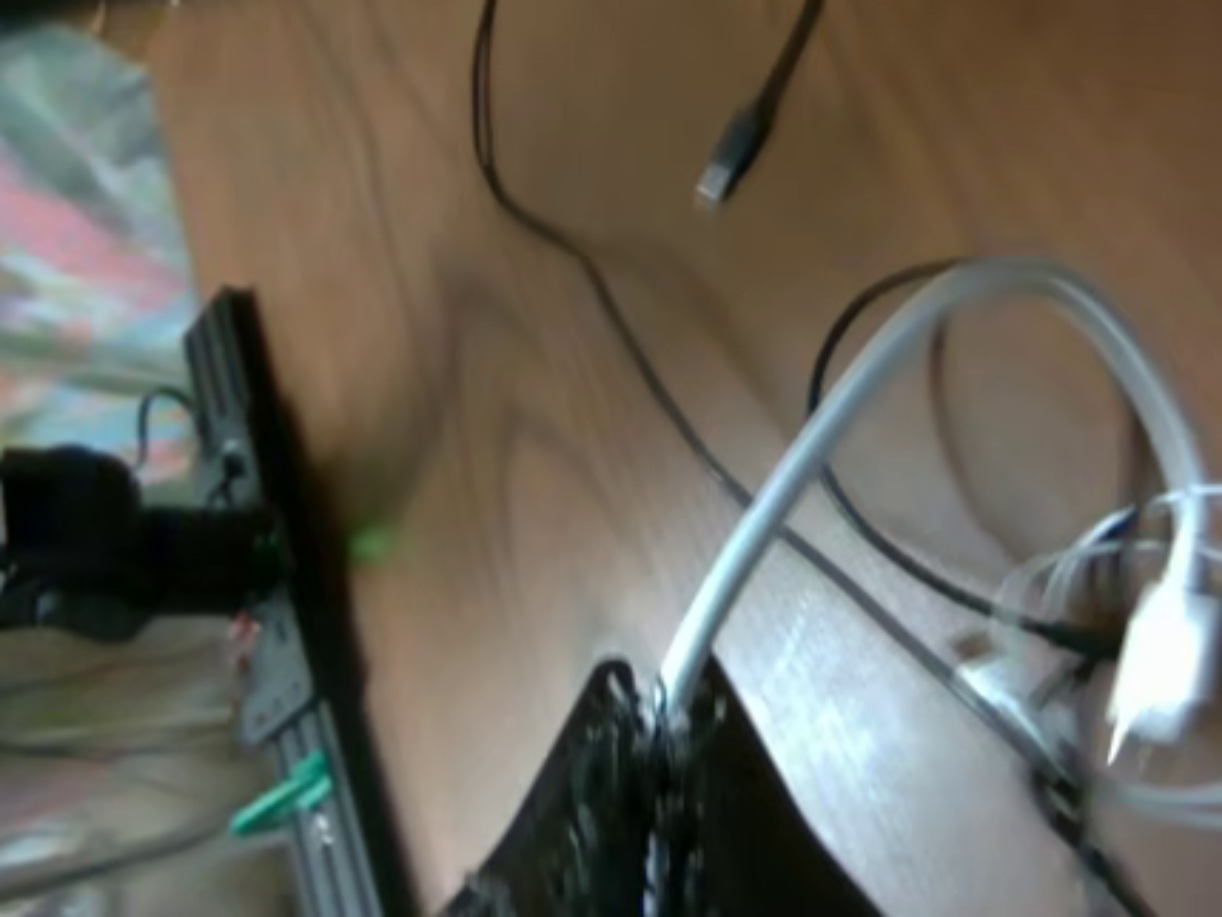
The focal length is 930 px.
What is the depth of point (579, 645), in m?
0.425
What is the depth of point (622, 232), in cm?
44.8
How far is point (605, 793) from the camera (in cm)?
6.5
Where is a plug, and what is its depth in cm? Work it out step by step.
Location: (1180, 616)
Endpoints: (1153, 738), (1183, 584)
Apparent span = √((1183 - 1153)² + (738 - 584)²) = 157 px
Real span ≈ 4.8 cm
Distance = focal length · real span / apparent span = 930 · 4.8 / 157 = 28.4 cm
